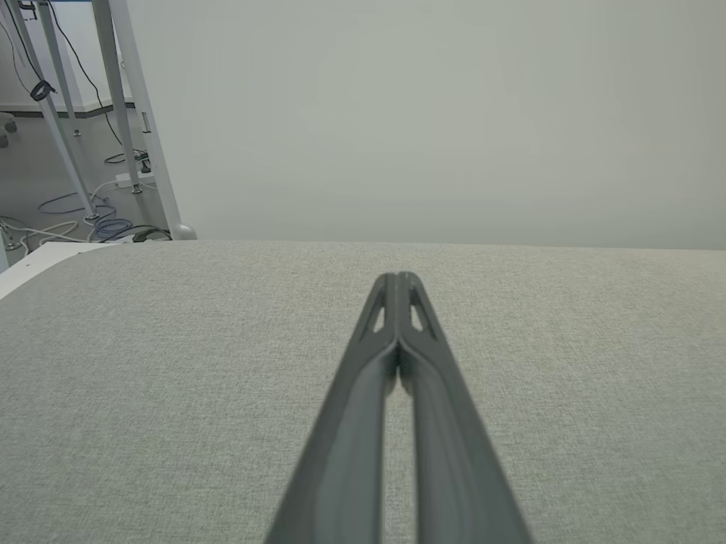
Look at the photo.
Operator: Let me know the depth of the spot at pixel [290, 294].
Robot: 0.364m
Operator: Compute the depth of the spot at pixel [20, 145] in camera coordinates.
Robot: 2.133m
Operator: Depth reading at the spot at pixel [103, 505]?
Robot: 0.211m
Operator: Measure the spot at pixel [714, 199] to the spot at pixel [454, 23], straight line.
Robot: 0.566m
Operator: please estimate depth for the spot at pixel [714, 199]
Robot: 0.612m
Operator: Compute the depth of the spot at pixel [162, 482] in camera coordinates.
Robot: 0.221m
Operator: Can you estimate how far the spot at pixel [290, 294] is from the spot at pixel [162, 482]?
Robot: 0.182m
